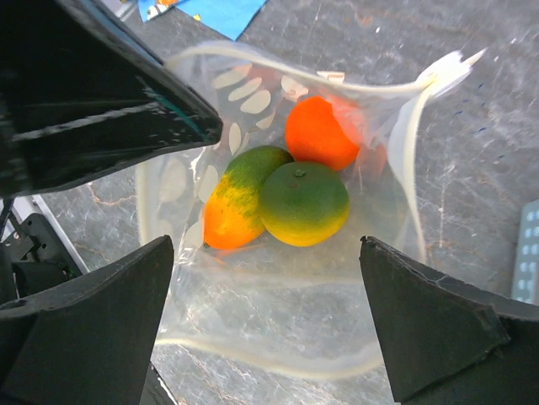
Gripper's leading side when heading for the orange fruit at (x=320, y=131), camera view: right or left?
Right.
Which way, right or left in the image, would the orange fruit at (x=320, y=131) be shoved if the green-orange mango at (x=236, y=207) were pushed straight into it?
Right.
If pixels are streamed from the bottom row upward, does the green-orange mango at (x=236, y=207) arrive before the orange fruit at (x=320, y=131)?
Yes.
